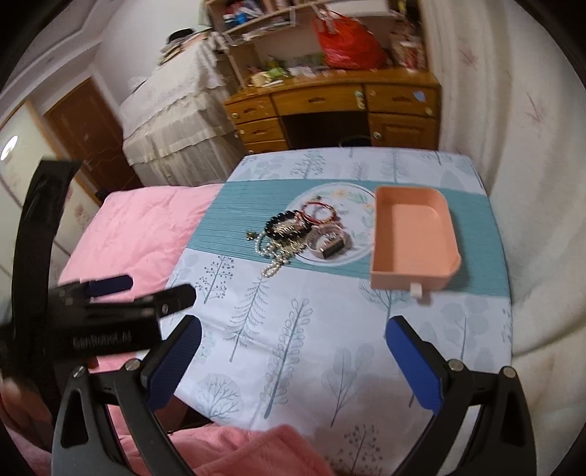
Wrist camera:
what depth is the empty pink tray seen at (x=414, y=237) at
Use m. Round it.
The depth of the empty pink tray seen at (x=414, y=237) is 0.34m.

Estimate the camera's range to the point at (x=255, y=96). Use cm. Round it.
Along the camera's viewing axis, the point at (x=255, y=96) is 101cm out.

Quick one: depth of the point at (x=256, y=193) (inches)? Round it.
Measured from the camera, the point at (x=256, y=193) is 21in away.

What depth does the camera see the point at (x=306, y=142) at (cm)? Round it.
From the lens, the point at (x=306, y=142) is about 136cm away.

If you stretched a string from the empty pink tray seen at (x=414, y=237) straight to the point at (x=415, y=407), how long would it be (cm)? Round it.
The 3D distance between the empty pink tray seen at (x=414, y=237) and the point at (x=415, y=407) comes to 26cm.

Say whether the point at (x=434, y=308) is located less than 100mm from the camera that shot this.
nope

